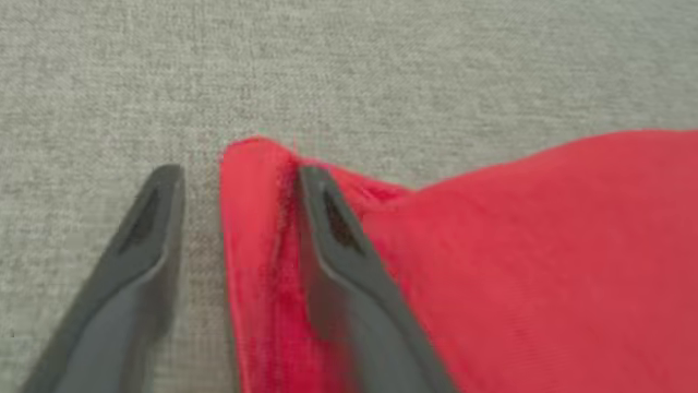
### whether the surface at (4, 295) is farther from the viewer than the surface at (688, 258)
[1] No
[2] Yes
[1]

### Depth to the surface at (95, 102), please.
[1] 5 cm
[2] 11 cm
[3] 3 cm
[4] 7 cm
[2]

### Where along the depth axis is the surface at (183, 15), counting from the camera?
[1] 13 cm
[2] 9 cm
[1]

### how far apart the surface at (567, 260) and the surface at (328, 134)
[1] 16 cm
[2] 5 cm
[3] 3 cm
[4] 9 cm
[2]

